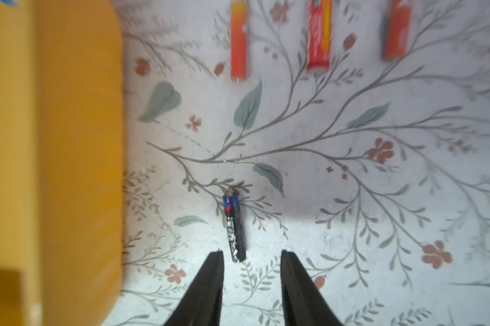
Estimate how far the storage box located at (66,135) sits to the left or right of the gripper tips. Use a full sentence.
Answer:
The lateral move that lines the hand up with the storage box located at (66,135) is 8.4 cm left.
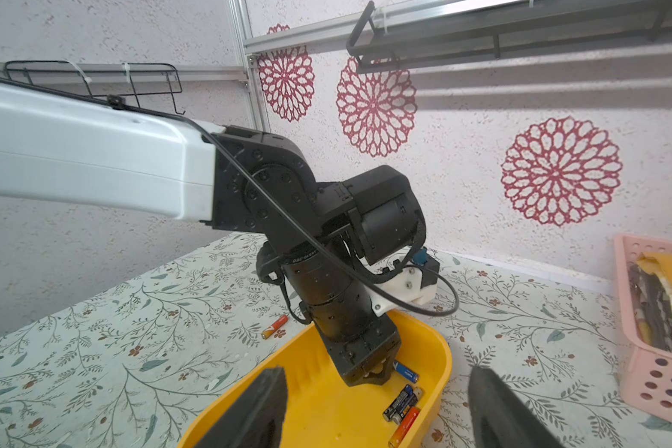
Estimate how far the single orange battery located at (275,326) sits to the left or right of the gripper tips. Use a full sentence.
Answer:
The lateral move that lines the hand up with the single orange battery located at (275,326) is 15.8 cm left.
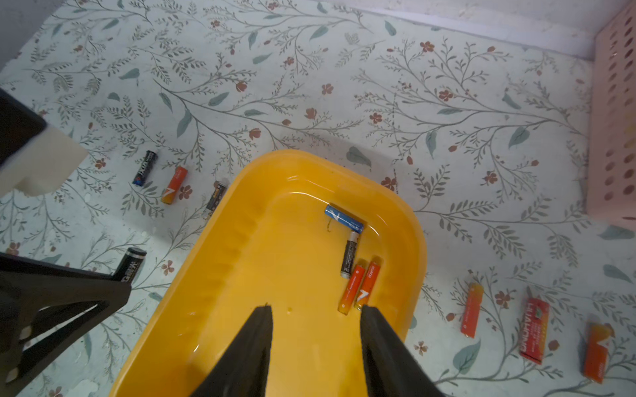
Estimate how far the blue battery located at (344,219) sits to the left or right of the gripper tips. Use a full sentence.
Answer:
The lateral move that lines the hand up with the blue battery located at (344,219) is 2.8 cm right.
